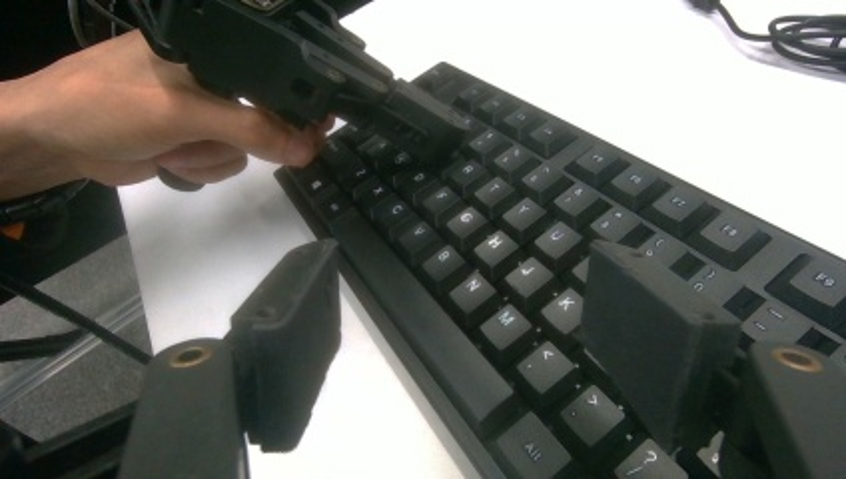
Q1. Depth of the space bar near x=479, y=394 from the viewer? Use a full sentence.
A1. Measured from the camera, the space bar near x=479, y=394 is 138 millimetres away.

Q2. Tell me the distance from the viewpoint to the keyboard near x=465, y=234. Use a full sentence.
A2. The camera is separated from the keyboard near x=465, y=234 by 178 millimetres.

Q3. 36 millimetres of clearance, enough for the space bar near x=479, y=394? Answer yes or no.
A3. yes

